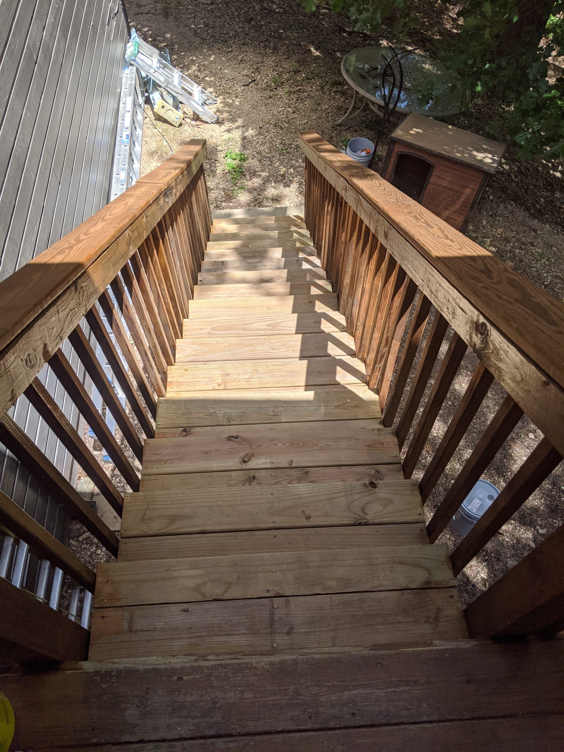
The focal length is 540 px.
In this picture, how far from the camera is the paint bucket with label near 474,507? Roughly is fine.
10 feet.
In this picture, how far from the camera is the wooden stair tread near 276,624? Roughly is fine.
5 feet.
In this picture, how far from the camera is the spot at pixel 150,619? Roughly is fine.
5 feet.
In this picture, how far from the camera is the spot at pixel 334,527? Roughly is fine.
6 feet.
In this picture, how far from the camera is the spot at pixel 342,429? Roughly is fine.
7 feet.
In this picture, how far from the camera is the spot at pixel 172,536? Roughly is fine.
6 feet.
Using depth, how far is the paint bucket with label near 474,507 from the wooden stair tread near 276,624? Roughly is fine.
6 feet.
